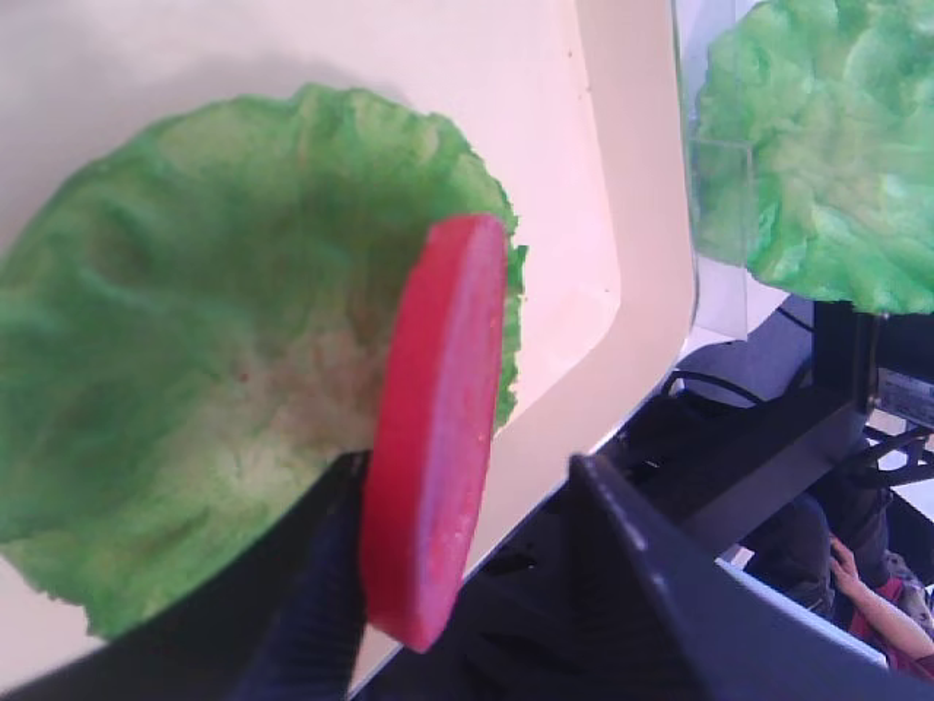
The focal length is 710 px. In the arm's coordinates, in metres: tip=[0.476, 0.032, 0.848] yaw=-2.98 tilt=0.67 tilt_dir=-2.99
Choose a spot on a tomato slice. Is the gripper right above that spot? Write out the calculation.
Tomato slice: pixel (426, 475)
Going straight down, the gripper lands at: (344, 389)
Error right in the image ≈ -0.019 m, ignoring height (the point only appears right of the landing spot because of the viewpoint)
Error up in the image ≈ 0.015 m, ignoring height (the point only appears below the landing spot because of the viewpoint)
Image right, in the arm's axes = (cos(yaw), sin(yaw)) = (cos(-2.98), sin(-2.98)) = (-0.987, -0.161)
Image up, in the arm's axes = (-sin(yaw), cos(yaw)) = (0.161, -0.987)
Move = error right × image right + error up × image up = -0.019 × (-0.987, -0.161) + 0.015 × (0.161, -0.987) = (0.021, -0.012) m
Goal = tip + move = (0.476, 0.032) + (0.021, -0.012) = (0.497, 0.020) m
Length of the move = √(0.021² + (-0.012)²) = 0.024 m
Lined up (within 0.02 m)? 0.024 ≥ 0.02, so no
